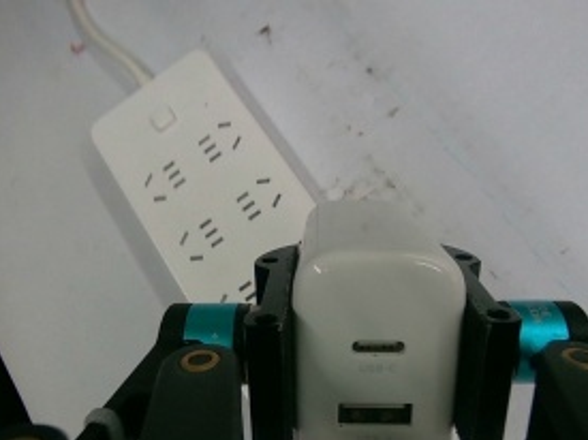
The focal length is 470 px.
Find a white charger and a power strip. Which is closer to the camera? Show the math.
White charger: pixel (377, 374), depth ≈ 8.2 cm
Power strip: pixel (210, 182), depth ≈ 25.8 cm
Compare the depths: 8.2 < 25.8
Closer: white charger
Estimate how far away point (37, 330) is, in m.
0.291
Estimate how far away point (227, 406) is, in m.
0.060
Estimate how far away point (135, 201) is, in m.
0.264
